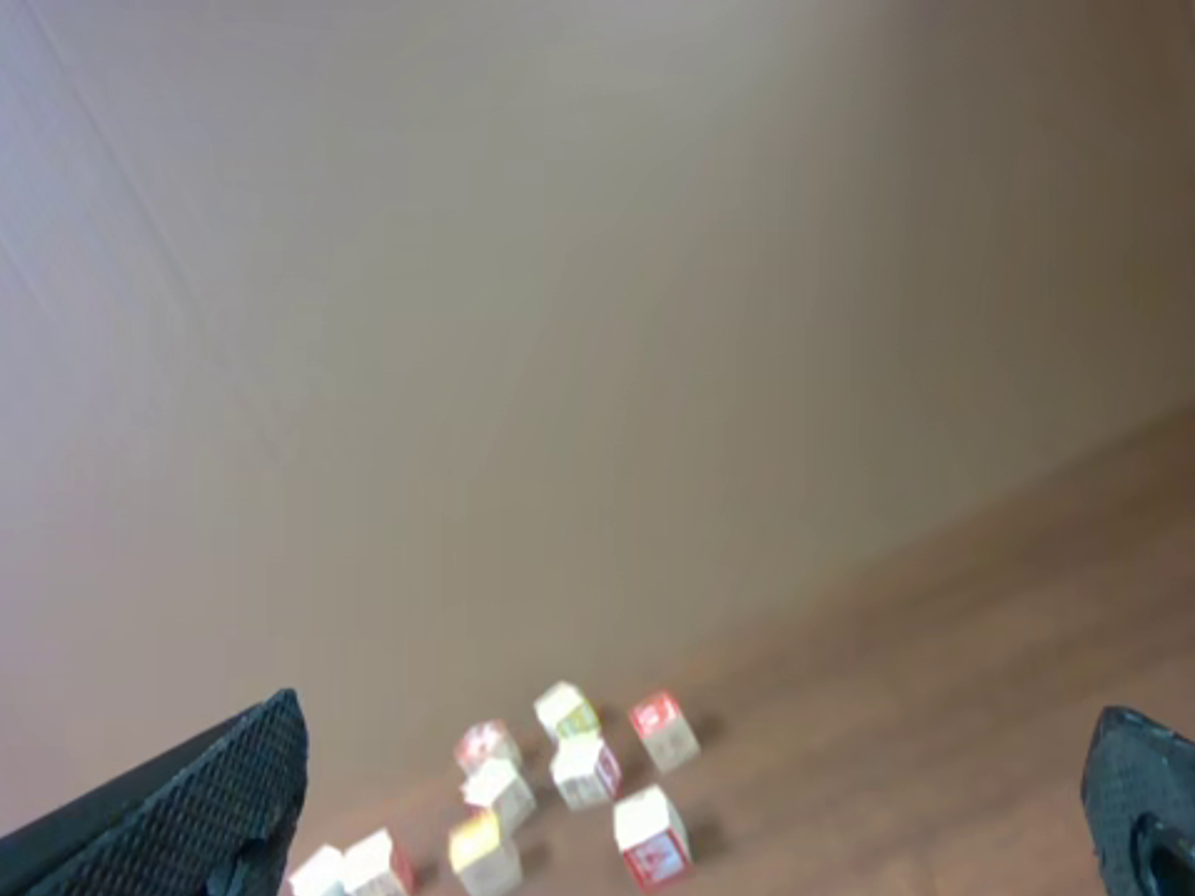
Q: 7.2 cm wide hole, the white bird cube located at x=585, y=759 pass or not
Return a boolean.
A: True
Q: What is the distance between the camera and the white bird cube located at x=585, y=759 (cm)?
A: 51.0
